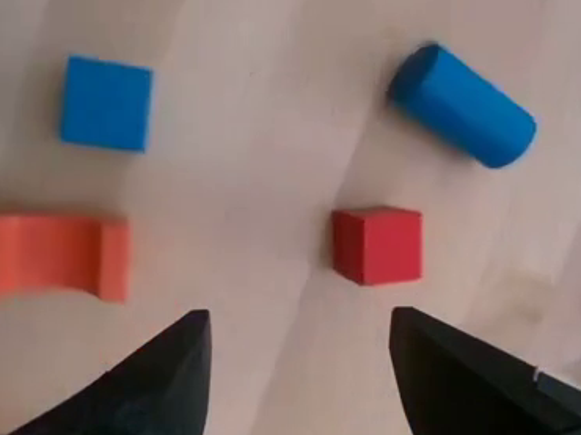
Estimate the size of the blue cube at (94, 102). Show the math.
Real size ~ 3.1 cm
Edges: (61, 98), (150, 110)
Apparent size = sqrt((150 - 61)**2 + (110 - 98)**2) = 90 px
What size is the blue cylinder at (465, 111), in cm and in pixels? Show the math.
Real size ~ 6.9 cm
Edges: (402, 63), (521, 155)
Apparent size = sqrt((521 - 402)**2 + (155 - 63)**2) = 150 px
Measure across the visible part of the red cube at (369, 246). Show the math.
Real size ~ 4.1 cm
Edges: (332, 246), (423, 246)
Apparent size = 423 - 332 = 91 px
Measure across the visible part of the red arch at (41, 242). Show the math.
Real size ~ 3.1 cm
Edges: (41, 212), (41, 290)
Apparent size = 290 - 212 = 78 px
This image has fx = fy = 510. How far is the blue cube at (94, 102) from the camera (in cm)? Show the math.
Distance = focal length * real size / apparent size = 510 * 3.1 / 90 = 17.6 cm
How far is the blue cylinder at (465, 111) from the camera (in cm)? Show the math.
Distance = focal length * real size / apparent size = 510 * 6.9 / 150 = 23.5 cm
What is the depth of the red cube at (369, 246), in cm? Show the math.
Distance = focal length * real size / apparent size = 510 * 4.1 / 91 = 23.0 cm
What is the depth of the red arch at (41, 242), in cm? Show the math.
Distance = focal length * real size / apparent size = 510 * 3.1 / 78 = 20.3 cm
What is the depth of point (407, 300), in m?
0.260
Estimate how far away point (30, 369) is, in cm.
22.0
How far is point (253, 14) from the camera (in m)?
0.217
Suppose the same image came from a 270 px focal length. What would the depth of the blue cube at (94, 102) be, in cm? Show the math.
Distance = focal length * real size / apparent size = 270 * 3.1 / 90 = 9.3 cm
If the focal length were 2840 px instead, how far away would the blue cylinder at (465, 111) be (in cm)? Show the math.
Distance = focal length * real size / apparent size = 2840 * 6.9 / 150 = 130.6 cm
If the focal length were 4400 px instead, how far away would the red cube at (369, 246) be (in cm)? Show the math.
Distance = focal length * real size / apparent size = 4400 * 4.1 / 91 = 198.2 cm
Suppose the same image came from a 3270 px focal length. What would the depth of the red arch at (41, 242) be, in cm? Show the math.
Distance = focal length * real size / apparent size = 3270 * 3.1 / 78 = 130.0 cm
